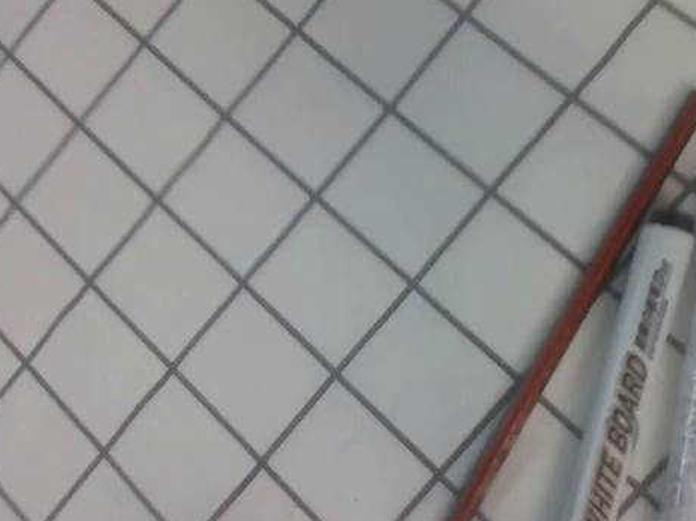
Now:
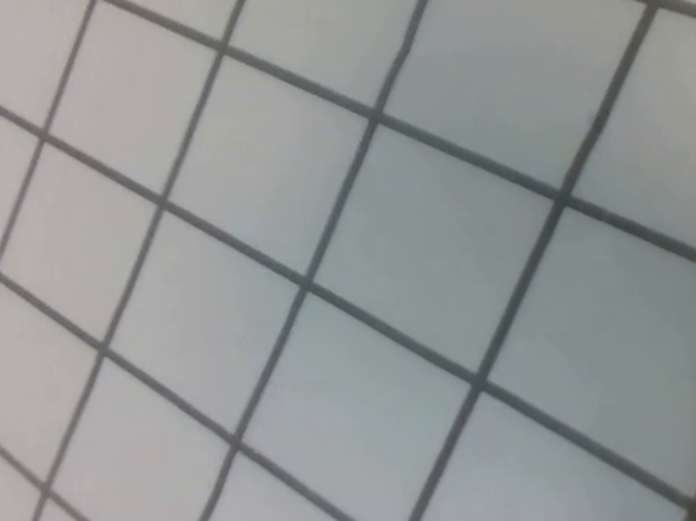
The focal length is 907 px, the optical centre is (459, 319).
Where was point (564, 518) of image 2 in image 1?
[422, 209]
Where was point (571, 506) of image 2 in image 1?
[428, 203]
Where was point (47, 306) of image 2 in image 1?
[110, 17]
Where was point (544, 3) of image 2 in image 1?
out of view
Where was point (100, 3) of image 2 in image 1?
out of view
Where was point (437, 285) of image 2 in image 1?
[384, 64]
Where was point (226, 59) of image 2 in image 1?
out of view
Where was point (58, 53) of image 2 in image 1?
out of view
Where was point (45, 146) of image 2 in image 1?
out of view
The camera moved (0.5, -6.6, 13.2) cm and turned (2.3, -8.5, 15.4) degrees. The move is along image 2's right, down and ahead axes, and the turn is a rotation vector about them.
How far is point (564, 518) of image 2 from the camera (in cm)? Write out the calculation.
Match in image 1: (422, 209)
Lens distortion: small
Corrected for the turn = (422, 209) rotated by (-2.3, 8.5, -15.4) degrees = (532, 241)
Shift in y = 241 − 518 = -277 px
Pixels from centre = 241 − 319 = -78 px
Depth = (focal length × move down − pixels from centre × move ahead) ÷ shift = (907 × (-6.6) − (-78) × 13.2) ÷ (-277) = (-5986.2 − (-1029.6)) ÷ (-277) = -4956.6 ÷ (-277) = 17.9 cm
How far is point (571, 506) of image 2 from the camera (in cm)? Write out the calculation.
Match in image 1: (428, 203)
Lens distortion: small
Corrected for the turn = (428, 203) rotated by (-2.3, 8.5, -15.4) degrees = (536, 233)
Shift in y = 233 − 506 = -273 px
Pixels from centre = 233 − 319 = -86 px
Depth = (focal length × move down − pixels from centre × move ahead) ÷ shift = (907 × (-6.6) − (-86) × 13.2) ÷ (-273) = (-5986.2 − (-1135.2)) ÷ (-273) = -4851 ÷ (-273) = 17.8 cm
